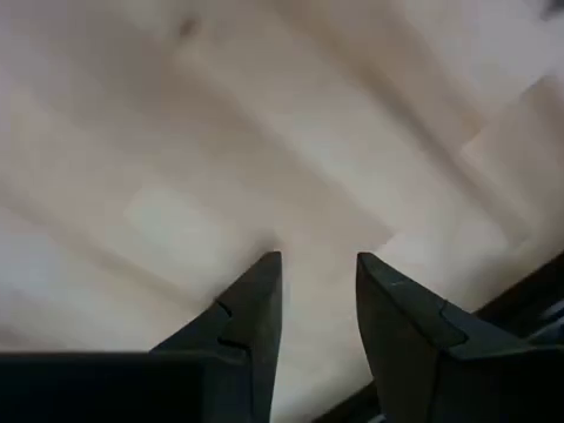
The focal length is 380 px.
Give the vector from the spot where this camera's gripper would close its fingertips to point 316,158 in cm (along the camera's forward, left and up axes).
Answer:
(4.4, -0.2, 3.9)

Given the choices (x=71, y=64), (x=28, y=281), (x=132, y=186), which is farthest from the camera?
(x=28, y=281)

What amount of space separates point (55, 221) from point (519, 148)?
19.7cm

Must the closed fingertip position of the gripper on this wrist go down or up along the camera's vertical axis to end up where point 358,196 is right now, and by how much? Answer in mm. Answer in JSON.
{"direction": "up", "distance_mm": 24}

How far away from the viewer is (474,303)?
0.20m

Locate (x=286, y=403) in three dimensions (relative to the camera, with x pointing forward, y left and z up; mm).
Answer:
(244, -3, -123)

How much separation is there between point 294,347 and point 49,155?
0.501ft

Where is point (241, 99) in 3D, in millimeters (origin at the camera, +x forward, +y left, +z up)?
(139, 15, 41)

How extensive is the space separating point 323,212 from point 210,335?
11.2cm

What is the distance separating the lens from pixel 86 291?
18.4 centimetres

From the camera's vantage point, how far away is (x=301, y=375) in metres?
0.23

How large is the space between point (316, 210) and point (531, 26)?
0.10 m

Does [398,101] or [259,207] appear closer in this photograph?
[398,101]

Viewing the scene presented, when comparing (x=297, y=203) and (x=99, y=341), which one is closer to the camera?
(x=297, y=203)

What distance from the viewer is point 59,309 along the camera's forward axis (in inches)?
7.44

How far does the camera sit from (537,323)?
0.19 m

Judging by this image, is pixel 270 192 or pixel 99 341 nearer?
pixel 270 192

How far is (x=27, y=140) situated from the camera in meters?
0.14

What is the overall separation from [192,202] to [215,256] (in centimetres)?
3.0

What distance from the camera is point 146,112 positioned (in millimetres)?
140

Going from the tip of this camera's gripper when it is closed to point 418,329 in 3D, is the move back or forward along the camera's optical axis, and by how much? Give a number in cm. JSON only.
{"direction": "back", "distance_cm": 4.2}

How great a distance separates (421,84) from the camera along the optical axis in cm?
14.0

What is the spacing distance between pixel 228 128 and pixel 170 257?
68 mm

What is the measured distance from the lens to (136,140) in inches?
5.70

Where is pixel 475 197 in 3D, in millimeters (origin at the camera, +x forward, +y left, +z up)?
(168, -86, 6)

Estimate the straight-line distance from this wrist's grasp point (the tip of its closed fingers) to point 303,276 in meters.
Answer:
0.08

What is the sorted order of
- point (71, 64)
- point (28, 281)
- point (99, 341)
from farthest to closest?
1. point (99, 341)
2. point (28, 281)
3. point (71, 64)
